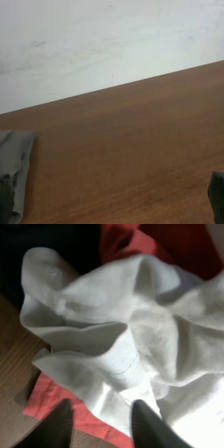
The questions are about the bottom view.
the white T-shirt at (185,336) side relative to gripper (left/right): Right
